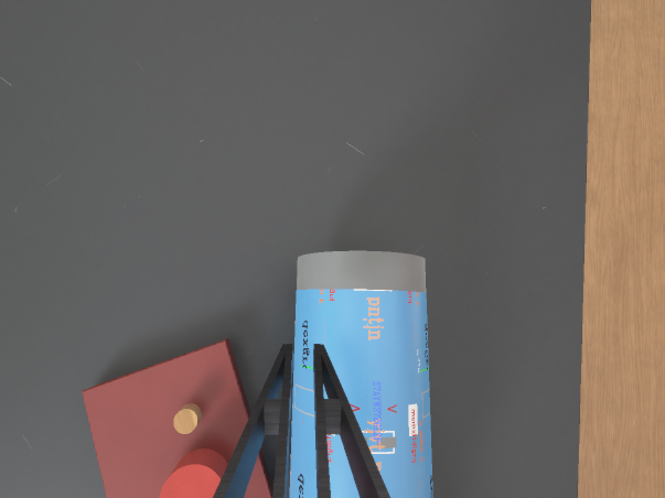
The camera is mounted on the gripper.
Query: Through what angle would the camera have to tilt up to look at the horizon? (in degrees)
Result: 79
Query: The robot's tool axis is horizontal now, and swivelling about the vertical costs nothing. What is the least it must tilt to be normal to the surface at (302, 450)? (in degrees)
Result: 29
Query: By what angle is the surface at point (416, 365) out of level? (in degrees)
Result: 37
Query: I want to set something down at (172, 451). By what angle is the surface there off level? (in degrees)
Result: 0
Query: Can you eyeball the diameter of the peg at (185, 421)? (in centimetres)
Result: 1.0
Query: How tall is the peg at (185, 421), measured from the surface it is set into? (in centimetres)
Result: 0.9
